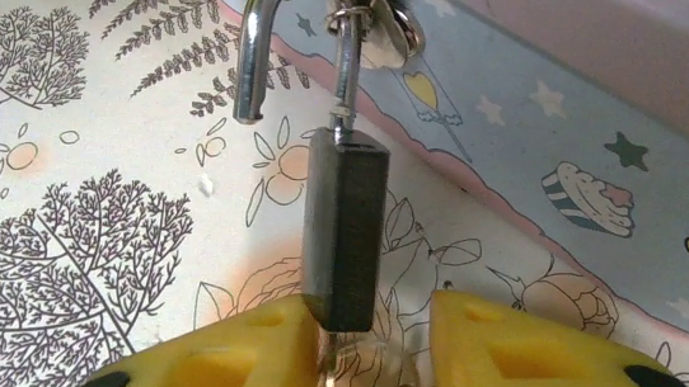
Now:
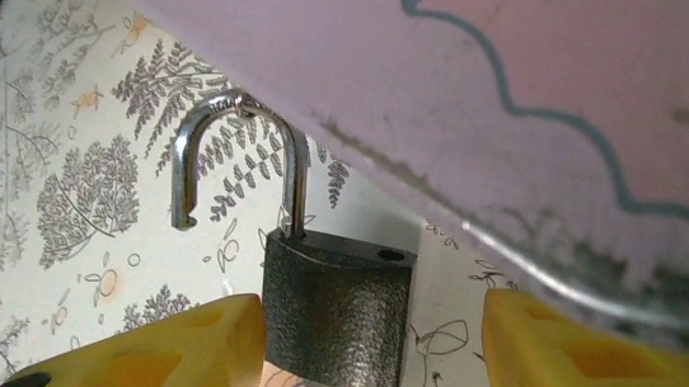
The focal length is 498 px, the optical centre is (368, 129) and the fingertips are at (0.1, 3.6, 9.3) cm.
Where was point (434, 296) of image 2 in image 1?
[449, 216]
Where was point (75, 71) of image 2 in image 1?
out of view
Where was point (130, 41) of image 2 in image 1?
out of view
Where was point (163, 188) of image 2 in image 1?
[125, 72]
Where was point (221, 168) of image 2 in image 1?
[212, 67]
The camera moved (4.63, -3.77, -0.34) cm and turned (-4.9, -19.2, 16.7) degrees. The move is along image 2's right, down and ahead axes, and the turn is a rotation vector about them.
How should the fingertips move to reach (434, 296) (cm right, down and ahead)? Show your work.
In image 1: (449, 216)
Lens distortion: small
Corrected for the turn = (449, 216) rotated by (4.9, 19.2, -16.7) degrees = (653, 125)
Parallax in x = 653 - 434 = 219 px
Pixels from centre = 653 - 368 = 285 px
Depth = (focal length * move right - pixels from centre * move ahead) / parallax = (498 * 4.63 - 285 * (-0.34)) / 219 = (2305.74 - (-96.9)) / 219 = 2402.64 / 219 = 11.0 cm
Right of the camera = (x - centre x) * depth / focal length = (434 - 368) * 11.0 / 498 = 1.5 cm
Down from the camera = (y - centre y) * depth / focal length = (296 - 129) * 11.0 / 498 = 3.7 cm
From the fingertips = (right, down, depth) - fingertips = (1.5, 3.7, 11.0) - (0.1, 3.6, 9.3) = (1.4, 0.1, 1.7) cm
Between the fingers? maybe
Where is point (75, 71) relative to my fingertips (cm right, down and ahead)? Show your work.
In image 1: out of view, so can't triangulate
Depth by eye ≈ 24.8 cm
Right of the camera ≈ -14.8 cm
Down from the camera ≈ -2.9 cm
From the fingertips = (right, down, depth) - fingertips = (-14.8, -2.9, 24.8) - (0.1, 3.6, 9.3) = (-14.9, -6.5, 15.5) cm
Between the fingers? no
